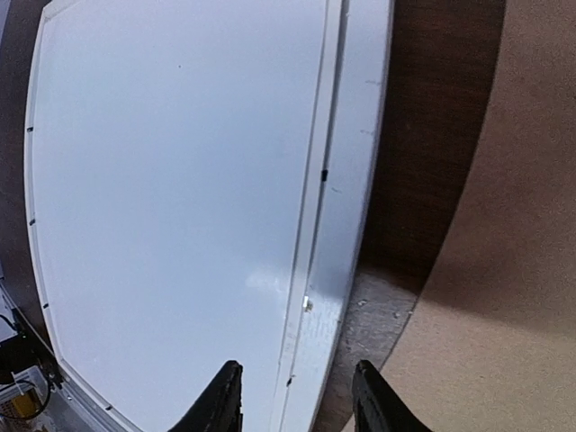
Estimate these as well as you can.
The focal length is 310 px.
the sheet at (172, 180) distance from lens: 154 mm.
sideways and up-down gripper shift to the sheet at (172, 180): Left by 66 mm, then up by 42 mm.
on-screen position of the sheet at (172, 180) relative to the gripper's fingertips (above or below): Above.
